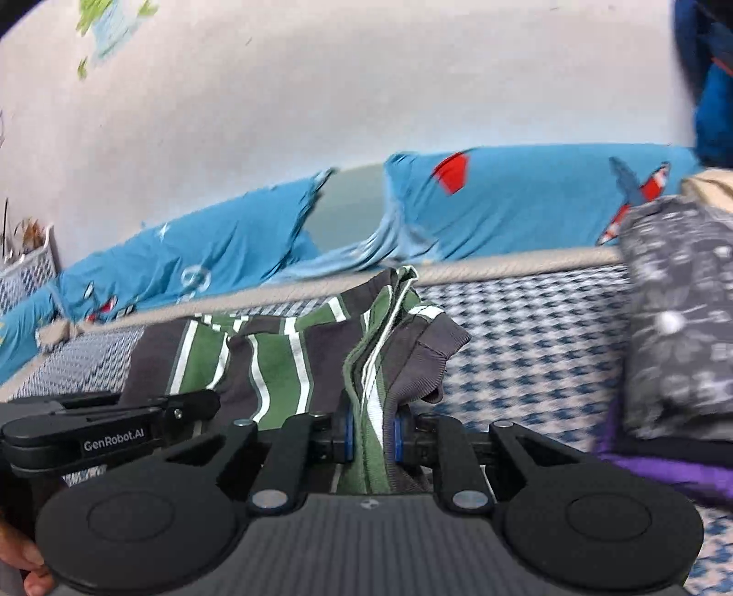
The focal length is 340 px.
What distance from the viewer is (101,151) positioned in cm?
58.4

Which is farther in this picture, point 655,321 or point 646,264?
point 646,264

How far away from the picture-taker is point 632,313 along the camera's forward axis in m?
0.172

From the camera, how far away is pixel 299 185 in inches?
20.03

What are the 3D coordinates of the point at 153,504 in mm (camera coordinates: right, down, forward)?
(-40, 34, 47)

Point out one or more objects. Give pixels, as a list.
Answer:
- folded dark patterned garment [678,321]

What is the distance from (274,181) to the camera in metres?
0.570

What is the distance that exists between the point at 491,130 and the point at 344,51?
11.02 inches

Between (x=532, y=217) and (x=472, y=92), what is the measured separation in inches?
9.13

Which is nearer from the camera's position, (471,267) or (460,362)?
(460,362)

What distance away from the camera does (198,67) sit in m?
0.476

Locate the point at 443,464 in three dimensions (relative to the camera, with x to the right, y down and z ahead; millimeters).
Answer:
(17, 32, 69)

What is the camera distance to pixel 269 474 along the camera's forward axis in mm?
64

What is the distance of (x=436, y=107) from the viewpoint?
1.544ft

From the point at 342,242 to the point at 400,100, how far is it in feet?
0.852

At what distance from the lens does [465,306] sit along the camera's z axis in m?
0.389

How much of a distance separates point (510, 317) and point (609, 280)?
0.519 ft
